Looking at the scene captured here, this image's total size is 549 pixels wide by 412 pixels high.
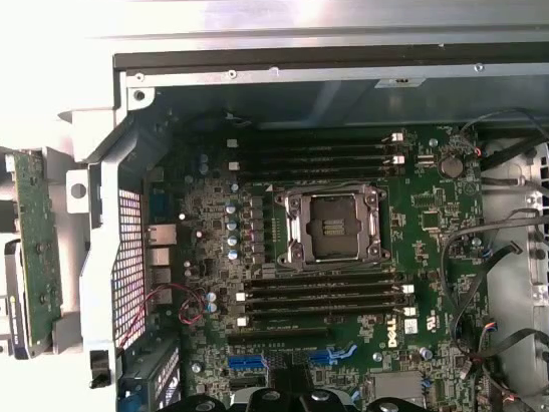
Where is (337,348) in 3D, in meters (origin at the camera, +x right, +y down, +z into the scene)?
(0.057, 0.130, 0.357)

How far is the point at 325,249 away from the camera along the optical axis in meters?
0.36

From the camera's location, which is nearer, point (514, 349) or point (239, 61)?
point (239, 61)

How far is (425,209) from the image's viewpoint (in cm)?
37.0

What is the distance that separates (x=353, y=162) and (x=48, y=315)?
0.29 meters

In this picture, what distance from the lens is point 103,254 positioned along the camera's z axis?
21.6 centimetres

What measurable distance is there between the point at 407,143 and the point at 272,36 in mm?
168

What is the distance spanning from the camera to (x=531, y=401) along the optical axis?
0.38m

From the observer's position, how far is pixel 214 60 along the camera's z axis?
21.7 centimetres

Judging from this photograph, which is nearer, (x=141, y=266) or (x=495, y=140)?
(x=141, y=266)

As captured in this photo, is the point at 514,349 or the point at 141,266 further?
the point at 514,349

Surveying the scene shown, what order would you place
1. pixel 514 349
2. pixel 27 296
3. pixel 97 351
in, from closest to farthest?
pixel 97 351 < pixel 27 296 < pixel 514 349

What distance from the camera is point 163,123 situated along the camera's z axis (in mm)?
288

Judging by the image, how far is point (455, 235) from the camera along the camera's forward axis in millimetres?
346

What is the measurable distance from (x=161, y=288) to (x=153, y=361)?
0.07 meters

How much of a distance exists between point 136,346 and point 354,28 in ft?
1.15

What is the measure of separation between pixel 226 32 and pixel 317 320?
0.29 meters

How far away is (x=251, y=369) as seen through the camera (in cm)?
35.5

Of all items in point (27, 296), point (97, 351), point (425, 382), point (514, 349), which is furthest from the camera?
point (514, 349)

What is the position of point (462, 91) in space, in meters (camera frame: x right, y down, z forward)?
(0.132, -0.080, 0.280)

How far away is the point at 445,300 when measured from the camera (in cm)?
36.6

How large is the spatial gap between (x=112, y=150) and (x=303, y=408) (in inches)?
7.10

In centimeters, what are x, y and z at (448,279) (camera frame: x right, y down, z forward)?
(16.1, 6.8, 36.6)
